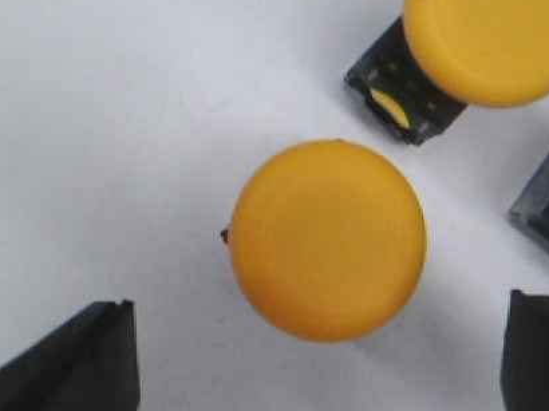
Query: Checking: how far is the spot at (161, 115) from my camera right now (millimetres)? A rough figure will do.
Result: 197 millimeters.
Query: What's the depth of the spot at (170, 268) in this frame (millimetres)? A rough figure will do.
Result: 197 millimeters.
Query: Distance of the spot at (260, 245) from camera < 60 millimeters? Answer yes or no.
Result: No.
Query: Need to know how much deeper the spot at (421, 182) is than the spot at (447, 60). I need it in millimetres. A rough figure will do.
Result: 76 millimeters.
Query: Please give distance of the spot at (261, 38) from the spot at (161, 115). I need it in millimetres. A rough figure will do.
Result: 38 millimeters.
